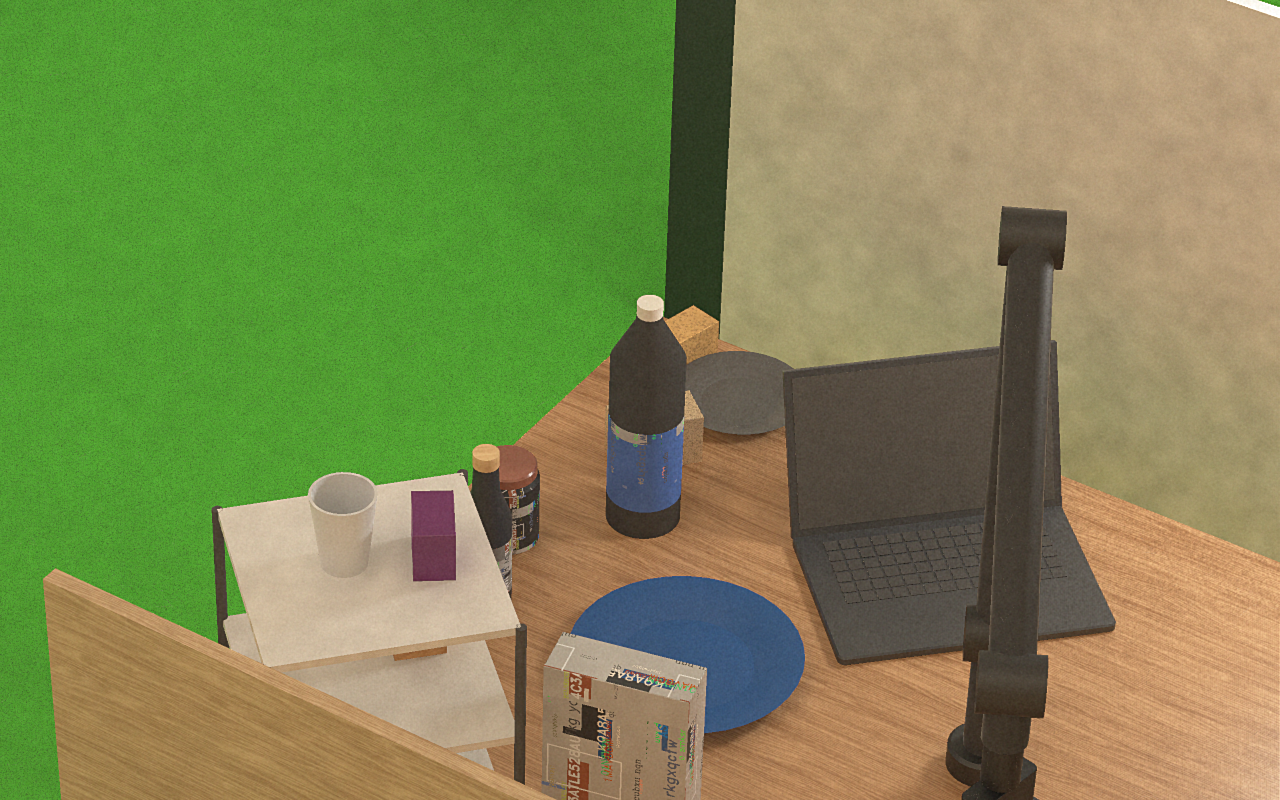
Question: Which of the two, the box at column 433, row 535 or the plate at column 738, row 391, is further from the camera?
Answer: The plate

Question: How far away does the surface at column 841, row 530 sit from the point where this was shot in m?
Answer: 4.7 m

Question: Could you estimate how far the laptop at column 914, row 504 is from the camera in m?
Answer: 4.7 m

Question: If I'm looking through this camera, how far away is the surface at column 405, row 603 in m?
Answer: 4.2 m

Question: Report the point-to-point distance between the surface at column 1093, row 382 and the box at column 433, row 535. Use m.
Answer: 1.2 m

